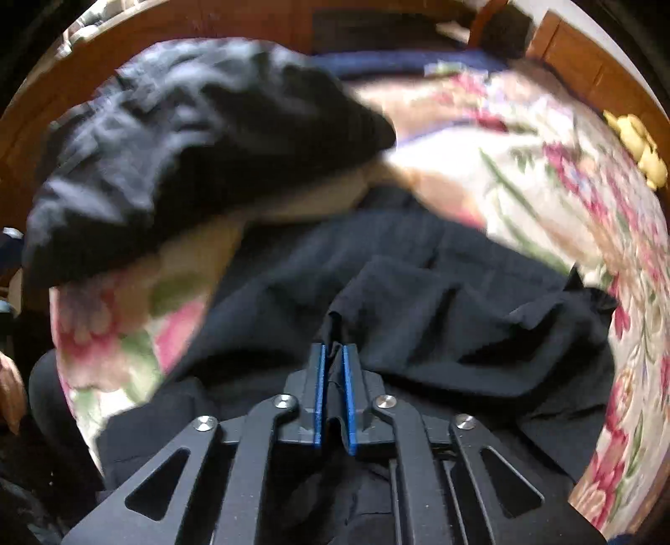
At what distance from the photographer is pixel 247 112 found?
0.132 meters

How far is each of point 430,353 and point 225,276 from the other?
130mm

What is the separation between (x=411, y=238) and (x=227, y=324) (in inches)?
4.35

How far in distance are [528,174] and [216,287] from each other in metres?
0.358

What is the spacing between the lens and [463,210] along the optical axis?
0.642 feet

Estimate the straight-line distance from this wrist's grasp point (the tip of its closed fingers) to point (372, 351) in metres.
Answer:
0.024

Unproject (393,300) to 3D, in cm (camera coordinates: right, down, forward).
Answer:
(3.0, 0.8, 12.2)

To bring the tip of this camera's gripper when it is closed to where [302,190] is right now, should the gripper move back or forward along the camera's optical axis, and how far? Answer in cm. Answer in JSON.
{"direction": "forward", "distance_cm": 6.6}

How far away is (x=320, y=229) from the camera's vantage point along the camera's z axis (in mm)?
164

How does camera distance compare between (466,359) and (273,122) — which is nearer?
(466,359)

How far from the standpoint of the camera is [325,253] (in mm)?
144

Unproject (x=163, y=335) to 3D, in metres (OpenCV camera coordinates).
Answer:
(-0.110, 0.034, 0.142)

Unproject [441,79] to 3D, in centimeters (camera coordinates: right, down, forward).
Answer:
(19.9, -36.8, 32.9)

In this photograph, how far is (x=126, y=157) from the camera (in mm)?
131

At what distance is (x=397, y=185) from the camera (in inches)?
7.89

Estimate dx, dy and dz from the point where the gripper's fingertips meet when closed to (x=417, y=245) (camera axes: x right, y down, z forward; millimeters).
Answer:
(49, -58, 14)

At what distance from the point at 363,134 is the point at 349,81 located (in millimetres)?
207

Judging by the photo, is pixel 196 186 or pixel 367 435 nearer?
pixel 367 435

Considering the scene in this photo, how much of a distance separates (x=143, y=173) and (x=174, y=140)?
0.102 feet

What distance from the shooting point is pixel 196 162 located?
139 mm

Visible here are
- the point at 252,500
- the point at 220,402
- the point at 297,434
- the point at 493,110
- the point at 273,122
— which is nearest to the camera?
the point at 252,500

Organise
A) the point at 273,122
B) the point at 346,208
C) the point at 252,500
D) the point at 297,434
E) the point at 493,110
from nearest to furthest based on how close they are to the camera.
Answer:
1. the point at 252,500
2. the point at 297,434
3. the point at 273,122
4. the point at 346,208
5. the point at 493,110

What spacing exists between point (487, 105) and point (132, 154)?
19.40 inches

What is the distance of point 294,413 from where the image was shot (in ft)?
0.231

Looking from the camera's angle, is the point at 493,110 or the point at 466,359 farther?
the point at 493,110

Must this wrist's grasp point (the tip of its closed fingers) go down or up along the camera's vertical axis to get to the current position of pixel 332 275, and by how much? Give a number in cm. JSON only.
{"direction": "up", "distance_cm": 4.1}

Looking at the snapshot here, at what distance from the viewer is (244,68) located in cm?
12.0
